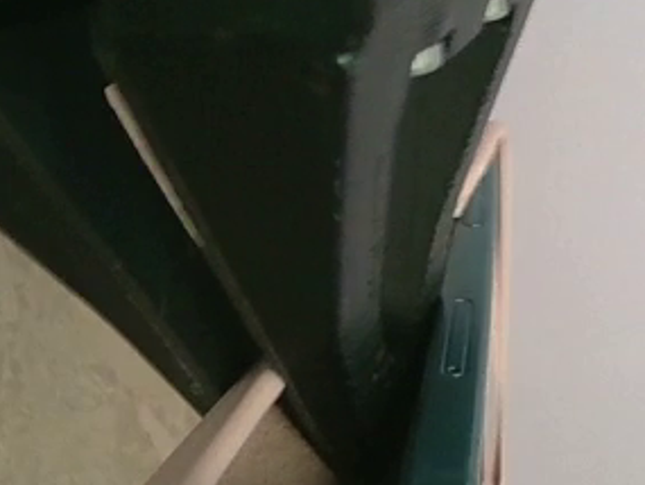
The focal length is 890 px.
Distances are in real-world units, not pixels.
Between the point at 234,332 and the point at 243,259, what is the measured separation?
0.03 metres

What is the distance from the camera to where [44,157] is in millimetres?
85

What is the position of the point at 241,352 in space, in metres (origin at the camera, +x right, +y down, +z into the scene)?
(-0.010, 0.013, 0.110)

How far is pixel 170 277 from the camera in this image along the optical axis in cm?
9.9

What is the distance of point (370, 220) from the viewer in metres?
0.08

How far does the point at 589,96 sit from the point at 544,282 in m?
0.12

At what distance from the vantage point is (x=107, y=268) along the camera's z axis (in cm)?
9.3

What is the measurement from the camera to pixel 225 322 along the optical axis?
4.24 inches

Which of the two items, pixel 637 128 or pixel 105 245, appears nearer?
pixel 105 245

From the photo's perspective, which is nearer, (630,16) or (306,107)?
(306,107)

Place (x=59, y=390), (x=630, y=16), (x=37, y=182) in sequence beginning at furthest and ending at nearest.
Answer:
(x=630, y=16), (x=59, y=390), (x=37, y=182)

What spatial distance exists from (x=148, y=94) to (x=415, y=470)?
0.04 metres

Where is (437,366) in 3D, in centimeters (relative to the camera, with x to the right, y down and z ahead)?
(1.4, 1.5, 10.5)

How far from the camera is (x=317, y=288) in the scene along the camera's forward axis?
0.268ft

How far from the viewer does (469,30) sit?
0.280 ft

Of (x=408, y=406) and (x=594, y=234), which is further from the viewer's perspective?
(x=594, y=234)

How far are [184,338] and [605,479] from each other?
48.8 cm

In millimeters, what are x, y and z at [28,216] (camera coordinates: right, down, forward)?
(-29, -3, 91)

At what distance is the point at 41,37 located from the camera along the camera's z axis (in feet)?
0.28

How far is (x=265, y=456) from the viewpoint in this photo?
100mm

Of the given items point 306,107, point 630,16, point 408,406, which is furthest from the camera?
point 630,16

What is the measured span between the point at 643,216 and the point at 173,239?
18.10 inches

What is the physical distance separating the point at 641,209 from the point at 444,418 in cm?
45.3
